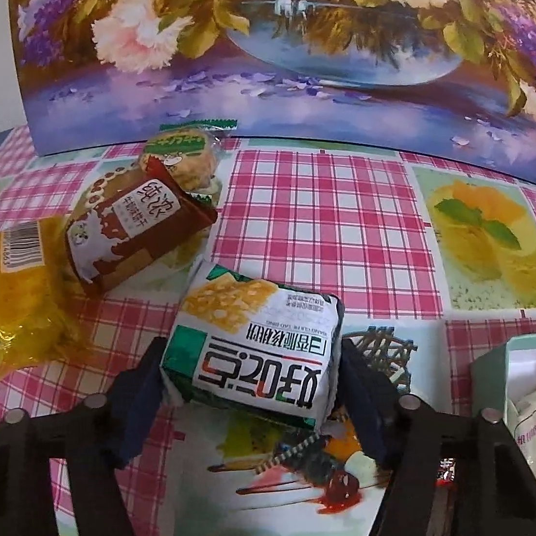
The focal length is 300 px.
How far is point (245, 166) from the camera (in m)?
0.199
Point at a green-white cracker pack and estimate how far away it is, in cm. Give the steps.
Location: (259, 347)
Endpoints: (173, 325), (338, 369)
Size in the image = sqrt((338 - 173)^2 + (369 - 325)^2) = 171 px
True size: about 6.3 cm
Distance from the camera = focal length * true size / size in the image = 300 * 6.3 / 171 = 11.1 cm
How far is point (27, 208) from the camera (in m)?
0.207
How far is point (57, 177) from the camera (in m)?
0.224
